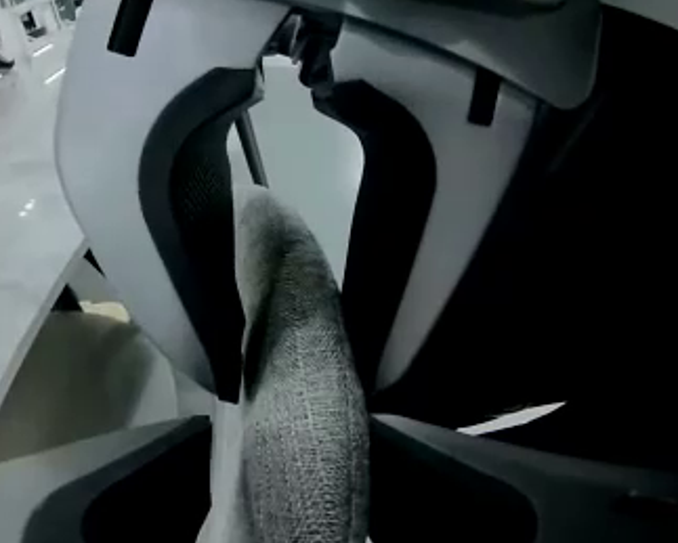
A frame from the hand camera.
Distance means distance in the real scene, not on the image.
The straight-line distance between the spot at (147, 114) and the spot at (391, 340) is 9.8 centimetres.
From the viewpoint of this photo, the spot at (124, 45) is 5.2 centimetres away.
Comparing how far the spot at (263, 359) and the spot at (452, 145) are from the camera, the nearer is the spot at (452, 145).
Out of the spot at (147, 114) and the spot at (391, 340), closest to the camera is the spot at (147, 114).
The depth of the spot at (175, 91) is 5.9 centimetres.
